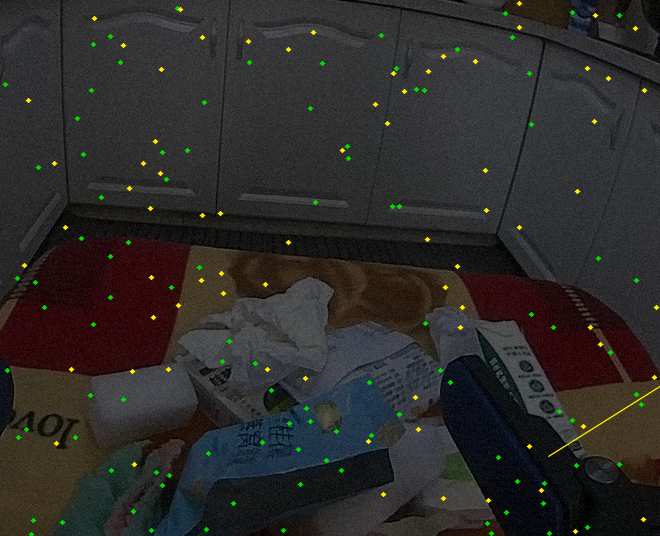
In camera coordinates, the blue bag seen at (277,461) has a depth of 0.20 m.
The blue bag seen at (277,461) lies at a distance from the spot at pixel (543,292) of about 0.39 m.
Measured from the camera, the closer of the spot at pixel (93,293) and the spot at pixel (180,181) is the spot at pixel (93,293).
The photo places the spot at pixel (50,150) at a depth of 1.18 m.
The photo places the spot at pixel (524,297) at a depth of 0.49 m.
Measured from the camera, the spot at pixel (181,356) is 0.31 m away.
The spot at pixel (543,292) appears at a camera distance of 0.50 m.
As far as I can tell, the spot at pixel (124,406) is 0.26 m from the camera.
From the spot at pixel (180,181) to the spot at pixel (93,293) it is 1.10 m.
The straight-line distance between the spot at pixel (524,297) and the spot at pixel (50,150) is 1.20 m.
